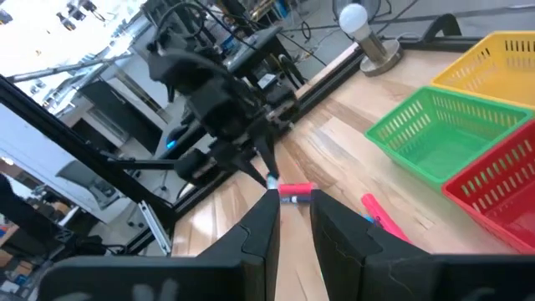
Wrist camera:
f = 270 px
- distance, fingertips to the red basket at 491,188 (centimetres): 26.4
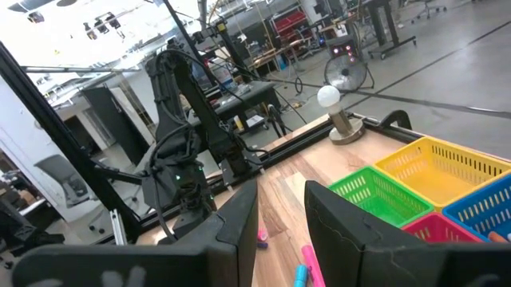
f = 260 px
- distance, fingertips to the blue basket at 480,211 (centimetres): 34.5
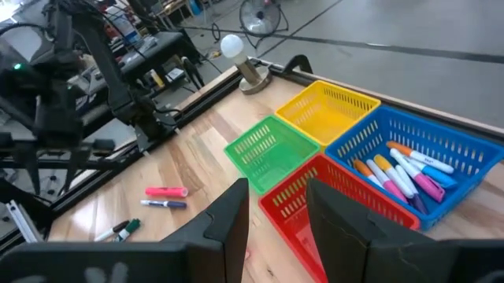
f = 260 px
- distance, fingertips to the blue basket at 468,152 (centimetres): 29.2
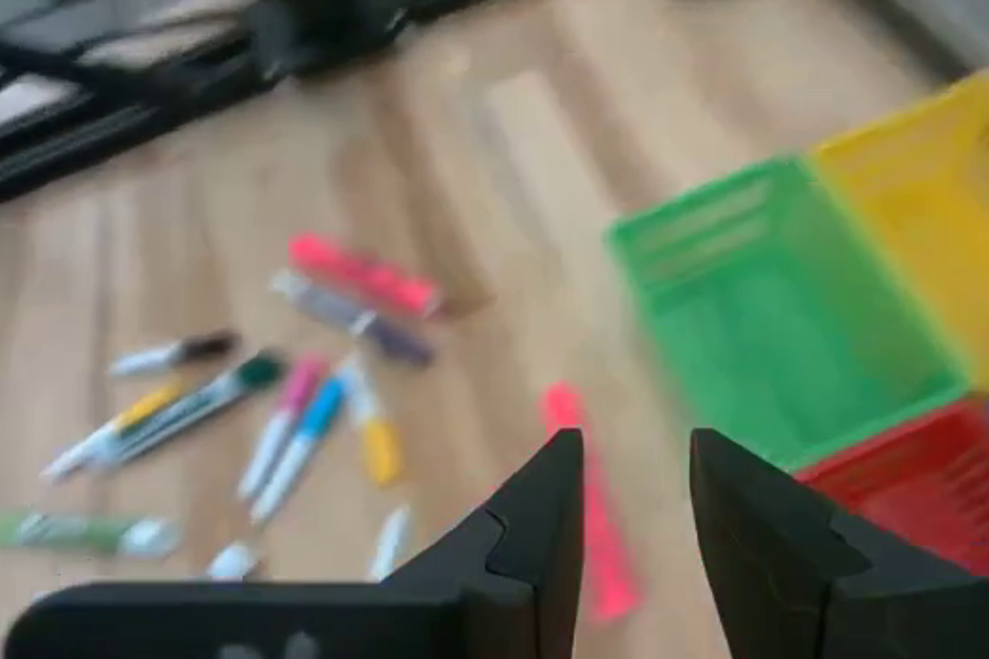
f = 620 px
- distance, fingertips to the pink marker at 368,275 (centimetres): 32.8
